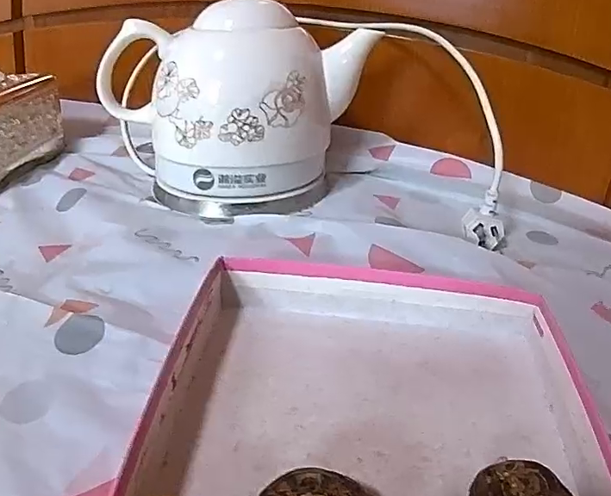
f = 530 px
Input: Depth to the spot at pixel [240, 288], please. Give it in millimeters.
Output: 293 millimeters
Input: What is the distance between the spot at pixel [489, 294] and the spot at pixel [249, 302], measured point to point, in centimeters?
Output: 13.5 centimeters
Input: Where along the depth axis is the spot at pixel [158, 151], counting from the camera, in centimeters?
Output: 41.5 centimeters
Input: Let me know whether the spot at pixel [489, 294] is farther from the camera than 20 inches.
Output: no
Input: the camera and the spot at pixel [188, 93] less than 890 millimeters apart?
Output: yes
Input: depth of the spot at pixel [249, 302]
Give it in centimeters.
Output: 29.5 centimeters
